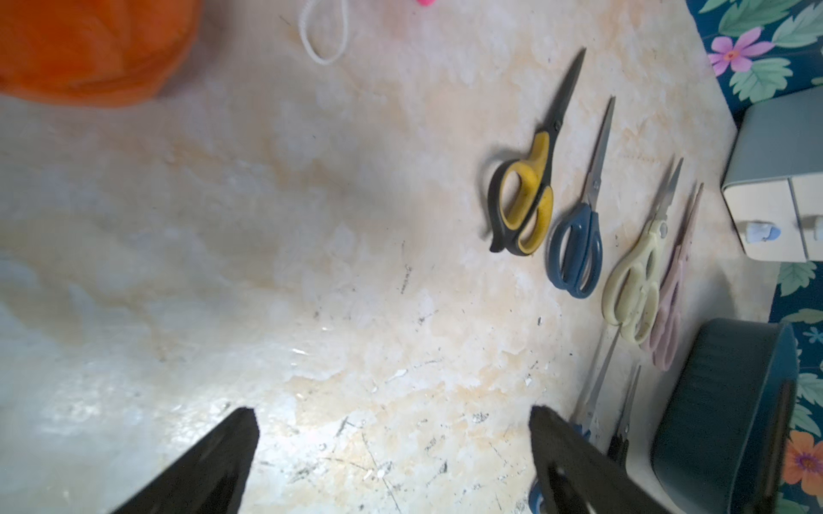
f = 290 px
From the tips of the fingers, how far forward along the approach axis is the orange plush?
Answer: 1.0 inches
From the tips of the fingers, how far forward along the approach axis is the scissors at column 536, row 195?
Answer: 5.5 inches
Which way should I jog the tool to line it up with the orange plush, left or right?
Answer: left
How far must the end effector travel sideways and vertically to aim directly at the scissors at column 536, row 195?
Answer: right by 3.9 inches, up by 1.3 inches
